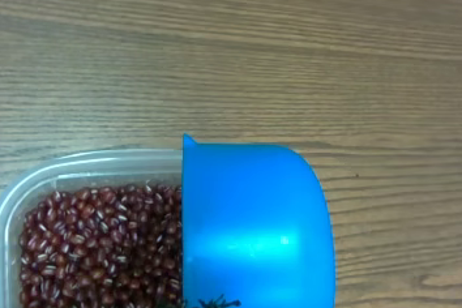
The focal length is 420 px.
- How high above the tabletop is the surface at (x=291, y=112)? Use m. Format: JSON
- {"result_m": 0.000}
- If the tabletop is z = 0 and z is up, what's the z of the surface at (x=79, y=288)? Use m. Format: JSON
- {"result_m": 0.050}
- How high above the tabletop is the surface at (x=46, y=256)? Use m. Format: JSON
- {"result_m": 0.043}
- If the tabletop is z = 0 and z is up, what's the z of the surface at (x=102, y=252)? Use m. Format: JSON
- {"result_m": 0.049}
